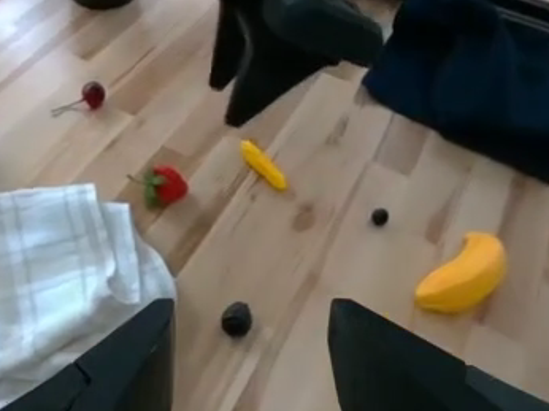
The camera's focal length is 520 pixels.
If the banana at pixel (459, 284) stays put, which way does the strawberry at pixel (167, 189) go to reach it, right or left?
Right

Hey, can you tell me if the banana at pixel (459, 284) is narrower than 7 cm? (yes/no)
Yes

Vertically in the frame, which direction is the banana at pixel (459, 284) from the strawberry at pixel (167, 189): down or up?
Down

